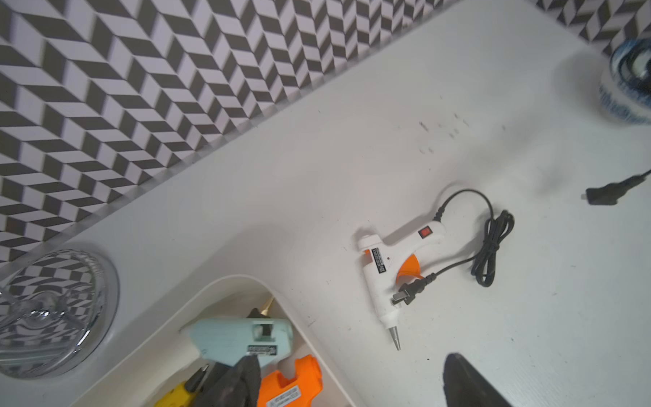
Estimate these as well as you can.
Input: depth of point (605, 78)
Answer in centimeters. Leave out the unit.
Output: 35.0
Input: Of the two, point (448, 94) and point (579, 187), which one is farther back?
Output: point (448, 94)
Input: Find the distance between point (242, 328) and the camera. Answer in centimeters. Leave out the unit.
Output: 23.2
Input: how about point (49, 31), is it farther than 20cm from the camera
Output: Yep.
